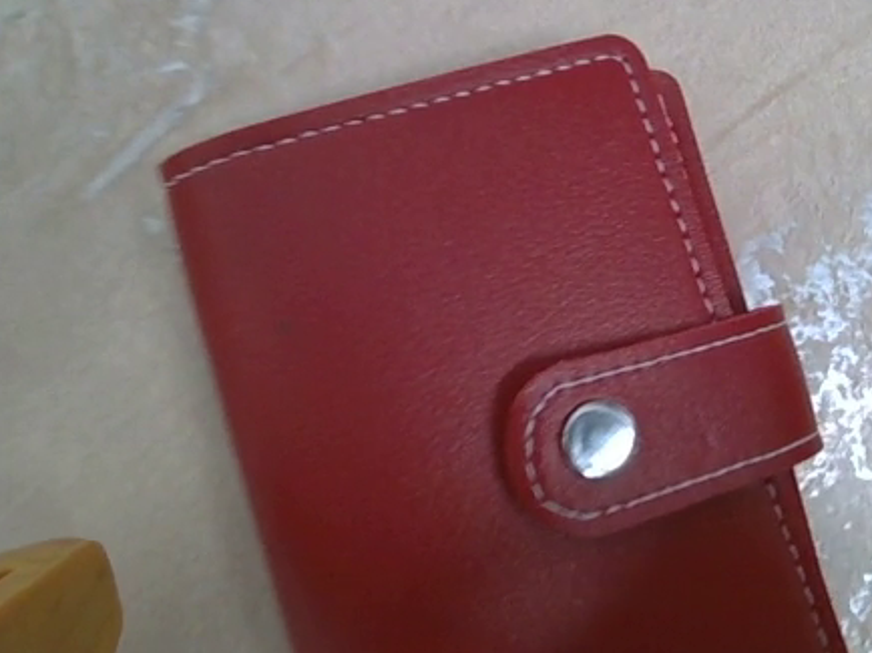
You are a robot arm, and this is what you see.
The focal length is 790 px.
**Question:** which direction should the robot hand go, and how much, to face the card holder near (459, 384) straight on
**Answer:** 5mm to the left and 14mm up.

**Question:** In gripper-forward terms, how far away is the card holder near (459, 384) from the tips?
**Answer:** 18mm.

